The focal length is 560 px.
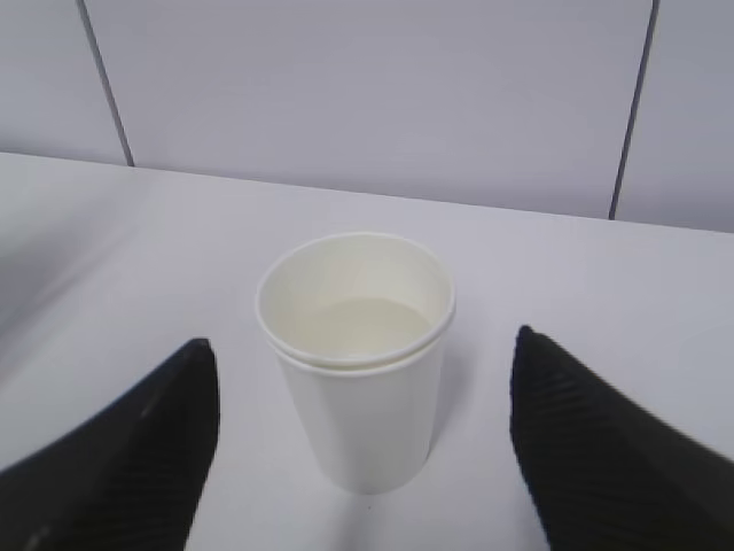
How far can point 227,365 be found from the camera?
30.3 centimetres

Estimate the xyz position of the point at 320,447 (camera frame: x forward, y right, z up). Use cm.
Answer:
(22.7, -2.0, -7.7)

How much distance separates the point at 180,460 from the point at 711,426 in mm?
245

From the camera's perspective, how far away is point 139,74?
459 millimetres

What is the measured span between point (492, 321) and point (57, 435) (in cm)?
22.9

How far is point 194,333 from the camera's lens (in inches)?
12.80

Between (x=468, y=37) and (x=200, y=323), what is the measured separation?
0.245 meters

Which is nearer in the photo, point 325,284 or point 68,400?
point 325,284

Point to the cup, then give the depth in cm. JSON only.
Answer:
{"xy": [357, 392], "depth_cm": 19.0}

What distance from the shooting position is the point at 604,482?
0.081 m

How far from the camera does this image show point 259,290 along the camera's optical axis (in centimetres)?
21.1

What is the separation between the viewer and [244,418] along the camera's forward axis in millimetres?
274

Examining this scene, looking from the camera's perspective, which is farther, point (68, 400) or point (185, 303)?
point (185, 303)

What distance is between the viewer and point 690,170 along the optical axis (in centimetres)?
37.0

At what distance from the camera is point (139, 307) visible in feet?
1.144

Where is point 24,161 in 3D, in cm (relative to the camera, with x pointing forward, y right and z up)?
(53.1, -32.3, 8.7)

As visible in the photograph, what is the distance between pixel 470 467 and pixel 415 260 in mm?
94

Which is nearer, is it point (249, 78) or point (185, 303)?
point (185, 303)
